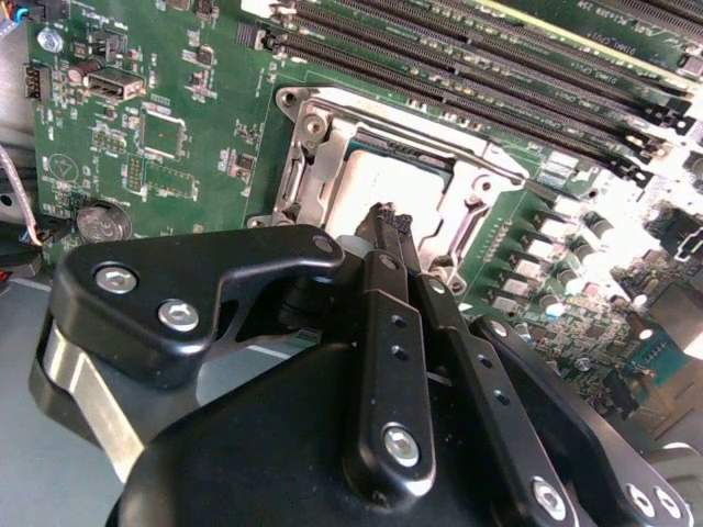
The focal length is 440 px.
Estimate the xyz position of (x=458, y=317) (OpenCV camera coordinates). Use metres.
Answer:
(0.028, 0.015, 0.114)

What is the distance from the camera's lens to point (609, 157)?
0.529 ft

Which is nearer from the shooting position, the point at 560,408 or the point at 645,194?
the point at 560,408

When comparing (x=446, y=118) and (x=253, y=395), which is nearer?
(x=253, y=395)

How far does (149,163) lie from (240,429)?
148mm

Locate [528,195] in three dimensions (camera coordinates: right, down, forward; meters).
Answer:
(0.073, -0.027, 0.176)

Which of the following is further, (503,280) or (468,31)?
(503,280)

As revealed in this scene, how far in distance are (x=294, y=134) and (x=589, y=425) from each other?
131mm

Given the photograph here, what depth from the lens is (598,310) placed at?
0.20 m

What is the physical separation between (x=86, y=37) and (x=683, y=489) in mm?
286

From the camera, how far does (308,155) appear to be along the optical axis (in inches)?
6.68

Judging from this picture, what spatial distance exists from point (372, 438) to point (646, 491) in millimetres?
61

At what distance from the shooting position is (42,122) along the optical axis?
172mm

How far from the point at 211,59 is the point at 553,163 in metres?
0.13

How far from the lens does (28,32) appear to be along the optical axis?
0.15 meters

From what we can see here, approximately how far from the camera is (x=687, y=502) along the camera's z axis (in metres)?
0.17

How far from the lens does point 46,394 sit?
0.255ft

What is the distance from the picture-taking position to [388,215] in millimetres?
157

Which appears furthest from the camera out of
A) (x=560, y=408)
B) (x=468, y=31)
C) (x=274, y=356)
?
(x=274, y=356)

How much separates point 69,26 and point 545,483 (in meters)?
0.20

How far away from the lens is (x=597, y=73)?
14.9 cm

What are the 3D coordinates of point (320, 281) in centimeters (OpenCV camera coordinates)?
(-0.8, 0.5, 11.0)

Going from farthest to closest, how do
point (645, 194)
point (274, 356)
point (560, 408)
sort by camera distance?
point (274, 356) > point (645, 194) > point (560, 408)
